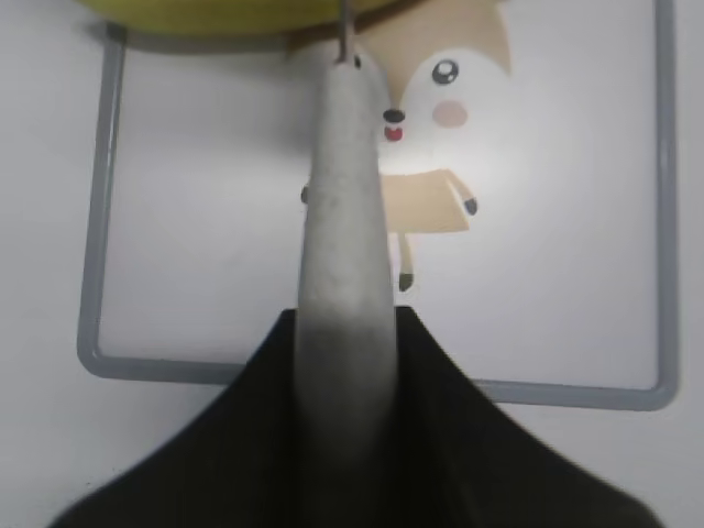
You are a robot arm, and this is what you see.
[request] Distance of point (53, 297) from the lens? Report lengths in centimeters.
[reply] 21.1 cm.
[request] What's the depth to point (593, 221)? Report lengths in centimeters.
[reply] 20.4 cm.
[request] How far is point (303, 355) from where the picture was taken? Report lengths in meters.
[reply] 0.097 m.
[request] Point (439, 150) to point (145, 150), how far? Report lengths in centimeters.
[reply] 11.4 cm.
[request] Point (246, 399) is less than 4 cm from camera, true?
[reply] No.
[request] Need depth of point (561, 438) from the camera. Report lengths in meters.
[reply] 0.202 m.
